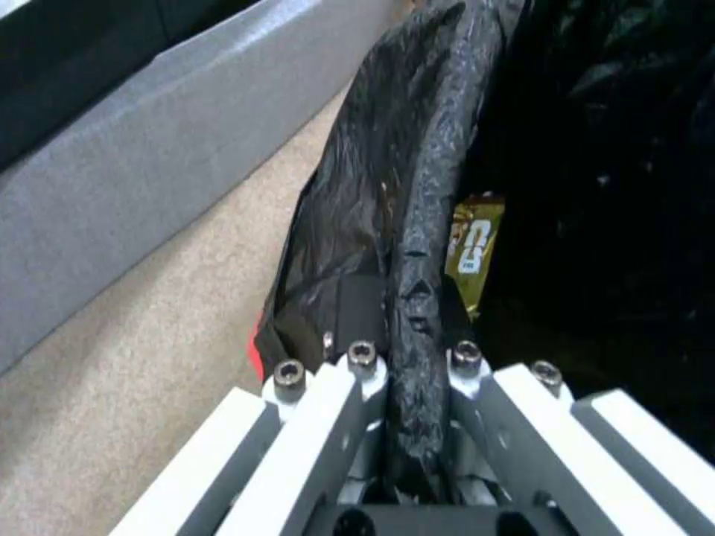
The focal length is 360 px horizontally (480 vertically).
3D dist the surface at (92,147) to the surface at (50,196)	2 inches
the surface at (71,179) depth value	15 inches
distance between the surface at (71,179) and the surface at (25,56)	4 inches
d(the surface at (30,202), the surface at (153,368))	7 inches
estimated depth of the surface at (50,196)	15 inches
